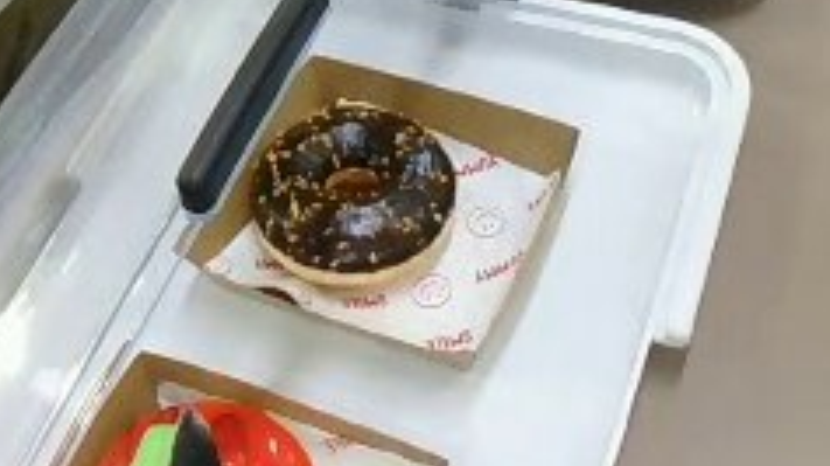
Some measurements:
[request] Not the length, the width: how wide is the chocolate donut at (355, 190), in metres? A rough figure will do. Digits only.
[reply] 0.09
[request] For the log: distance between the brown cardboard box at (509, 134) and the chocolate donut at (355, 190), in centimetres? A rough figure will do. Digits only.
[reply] 8
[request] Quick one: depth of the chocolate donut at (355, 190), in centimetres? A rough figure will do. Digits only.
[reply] 56
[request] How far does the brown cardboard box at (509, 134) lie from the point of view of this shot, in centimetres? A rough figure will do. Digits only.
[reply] 59
